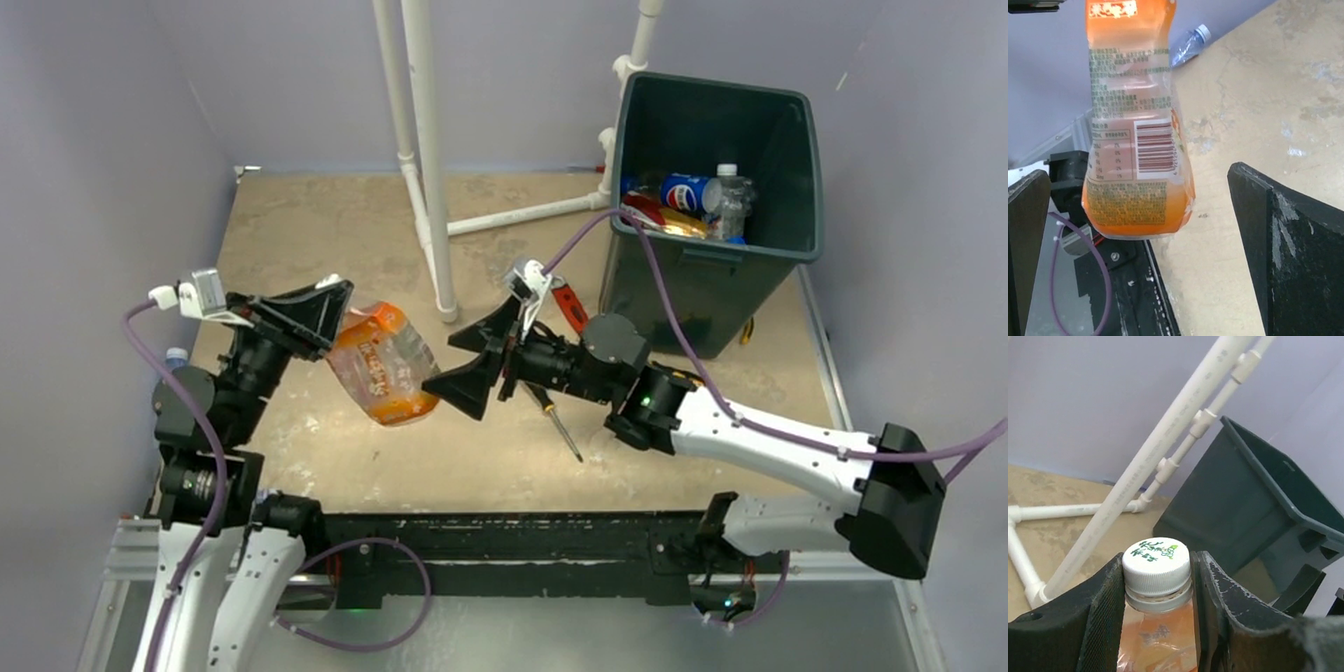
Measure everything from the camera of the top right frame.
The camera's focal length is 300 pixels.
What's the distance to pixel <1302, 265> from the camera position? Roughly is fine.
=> about 3 in
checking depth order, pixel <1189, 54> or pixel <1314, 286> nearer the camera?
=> pixel <1314, 286>
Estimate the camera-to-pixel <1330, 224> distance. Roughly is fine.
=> about 3 in
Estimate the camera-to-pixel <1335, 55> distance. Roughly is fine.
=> about 21 in
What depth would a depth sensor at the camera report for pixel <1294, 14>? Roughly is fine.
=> about 24 in
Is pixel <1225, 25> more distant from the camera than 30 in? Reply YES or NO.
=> NO
